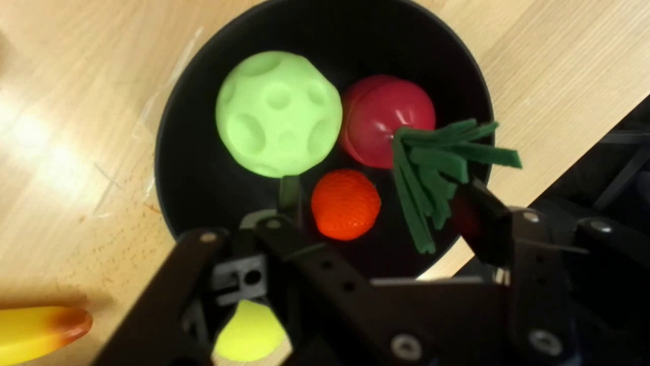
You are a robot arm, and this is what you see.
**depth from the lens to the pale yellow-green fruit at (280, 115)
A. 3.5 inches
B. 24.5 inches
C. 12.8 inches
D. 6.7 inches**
D.

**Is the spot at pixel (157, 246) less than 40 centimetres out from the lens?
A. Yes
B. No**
A.

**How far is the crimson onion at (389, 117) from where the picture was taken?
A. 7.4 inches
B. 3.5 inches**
A.

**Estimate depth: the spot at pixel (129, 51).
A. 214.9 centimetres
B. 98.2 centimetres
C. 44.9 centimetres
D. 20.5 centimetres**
D.

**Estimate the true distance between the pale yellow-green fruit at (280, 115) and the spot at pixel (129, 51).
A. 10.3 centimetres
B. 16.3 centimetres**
A.

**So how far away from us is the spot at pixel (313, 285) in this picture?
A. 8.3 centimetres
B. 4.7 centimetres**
A.

